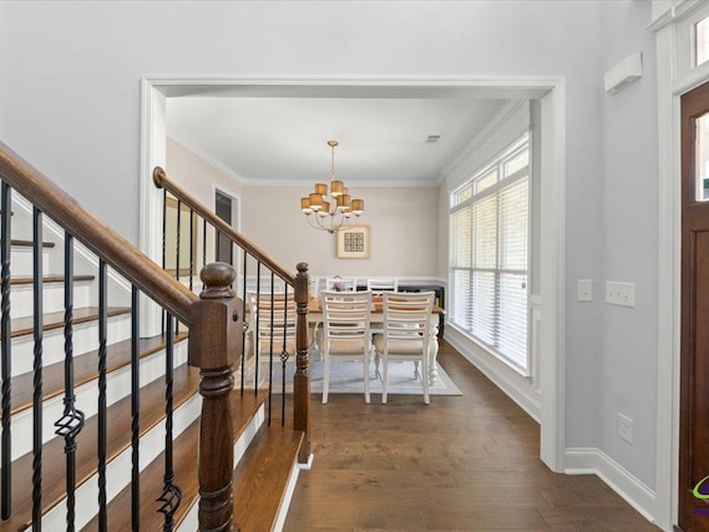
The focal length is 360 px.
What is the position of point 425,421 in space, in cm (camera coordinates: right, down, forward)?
(56, 121, 282)

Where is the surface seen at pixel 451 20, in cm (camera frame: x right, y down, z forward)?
(59, -148, 218)

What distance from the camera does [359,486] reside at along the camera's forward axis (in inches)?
79.6

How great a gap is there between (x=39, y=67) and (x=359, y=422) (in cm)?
312

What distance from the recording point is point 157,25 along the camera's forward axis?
218 cm

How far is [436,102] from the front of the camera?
3342 millimetres

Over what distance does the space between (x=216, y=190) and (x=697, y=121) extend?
535 centimetres

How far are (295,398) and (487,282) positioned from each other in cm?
283

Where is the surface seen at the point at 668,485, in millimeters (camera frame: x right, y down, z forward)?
(1475, 1029, 1682)

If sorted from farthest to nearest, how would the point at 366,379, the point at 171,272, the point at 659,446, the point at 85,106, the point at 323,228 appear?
1. the point at 323,228
2. the point at 171,272
3. the point at 366,379
4. the point at 85,106
5. the point at 659,446

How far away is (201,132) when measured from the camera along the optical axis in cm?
425

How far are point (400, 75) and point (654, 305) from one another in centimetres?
185

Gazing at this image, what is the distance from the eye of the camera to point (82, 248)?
7.06ft

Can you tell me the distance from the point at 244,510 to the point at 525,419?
229 cm

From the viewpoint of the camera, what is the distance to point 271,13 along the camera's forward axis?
7.13 ft

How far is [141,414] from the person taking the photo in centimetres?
147

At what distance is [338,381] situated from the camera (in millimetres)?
3690

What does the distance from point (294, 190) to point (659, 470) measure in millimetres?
5890

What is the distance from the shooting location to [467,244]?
4.88 metres

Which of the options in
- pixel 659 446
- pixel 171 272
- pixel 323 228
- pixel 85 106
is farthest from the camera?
pixel 323 228

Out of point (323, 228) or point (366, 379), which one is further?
point (323, 228)

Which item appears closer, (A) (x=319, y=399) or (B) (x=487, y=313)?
(A) (x=319, y=399)

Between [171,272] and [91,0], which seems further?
[171,272]
